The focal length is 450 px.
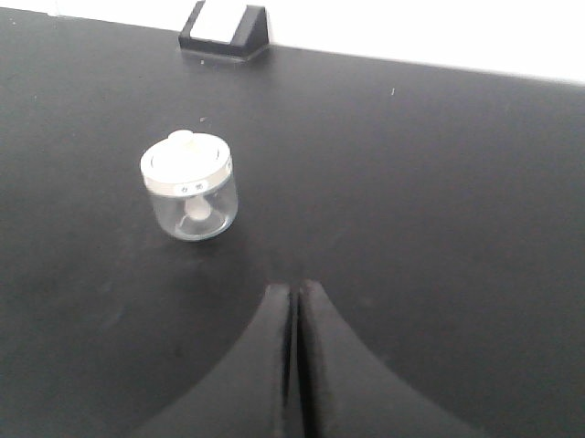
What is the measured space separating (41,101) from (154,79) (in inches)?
6.87

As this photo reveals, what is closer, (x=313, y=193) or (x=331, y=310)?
(x=331, y=310)

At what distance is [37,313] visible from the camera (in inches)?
15.14

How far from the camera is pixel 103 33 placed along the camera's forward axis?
953mm

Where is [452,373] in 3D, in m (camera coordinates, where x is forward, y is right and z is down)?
(0.326, 0.115, 0.123)

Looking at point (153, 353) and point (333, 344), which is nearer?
point (333, 344)

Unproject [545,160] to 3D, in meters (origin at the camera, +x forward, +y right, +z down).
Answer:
(0.526, 0.294, -0.050)

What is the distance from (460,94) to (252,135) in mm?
311

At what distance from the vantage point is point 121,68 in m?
0.798

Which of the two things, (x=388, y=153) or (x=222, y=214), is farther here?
(x=388, y=153)

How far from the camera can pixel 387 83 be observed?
70.0 centimetres

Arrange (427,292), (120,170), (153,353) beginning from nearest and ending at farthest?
(153,353), (427,292), (120,170)

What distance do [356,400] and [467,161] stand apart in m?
0.509

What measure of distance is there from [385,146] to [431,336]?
275mm

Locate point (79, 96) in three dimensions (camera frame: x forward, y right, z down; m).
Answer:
(0.717, -0.336, -0.170)

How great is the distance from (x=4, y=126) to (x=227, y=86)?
32.8cm

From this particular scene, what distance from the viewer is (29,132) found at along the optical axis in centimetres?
63.2

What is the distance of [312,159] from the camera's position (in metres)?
0.548

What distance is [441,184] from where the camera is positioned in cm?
49.9

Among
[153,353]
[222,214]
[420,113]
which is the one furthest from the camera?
[420,113]

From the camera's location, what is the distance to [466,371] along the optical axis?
0.327 metres

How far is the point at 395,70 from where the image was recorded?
0.734 metres

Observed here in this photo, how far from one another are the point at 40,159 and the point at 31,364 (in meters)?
0.316
